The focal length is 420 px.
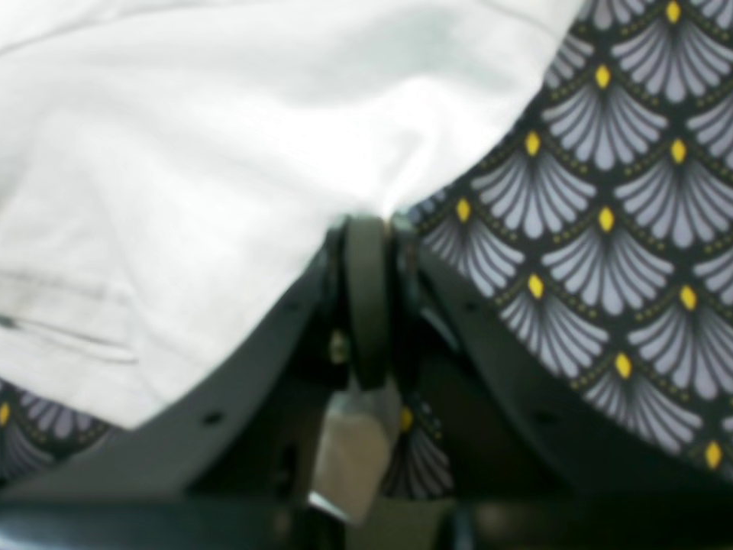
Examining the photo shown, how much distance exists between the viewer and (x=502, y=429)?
0.06 metres

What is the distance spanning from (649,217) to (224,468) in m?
0.13

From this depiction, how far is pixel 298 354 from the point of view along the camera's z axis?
7.4 cm

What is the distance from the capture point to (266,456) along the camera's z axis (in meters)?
0.06

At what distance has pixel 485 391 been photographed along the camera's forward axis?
64 millimetres

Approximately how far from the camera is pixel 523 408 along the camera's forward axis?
0.194 feet

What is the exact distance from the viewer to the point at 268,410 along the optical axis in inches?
2.45

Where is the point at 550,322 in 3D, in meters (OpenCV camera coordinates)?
(0.056, 0.014, 0.124)

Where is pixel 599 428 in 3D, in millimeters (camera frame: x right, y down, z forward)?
(32, 21, 57)

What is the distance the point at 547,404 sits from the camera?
0.06m

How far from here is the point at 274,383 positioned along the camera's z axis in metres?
0.07

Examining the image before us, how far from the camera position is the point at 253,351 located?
0.238 ft

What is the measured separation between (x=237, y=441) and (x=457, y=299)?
49 mm

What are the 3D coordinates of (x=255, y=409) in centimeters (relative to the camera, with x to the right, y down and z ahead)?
(-1.6, 1.9, 6.0)

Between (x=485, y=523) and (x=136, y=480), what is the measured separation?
0.04m
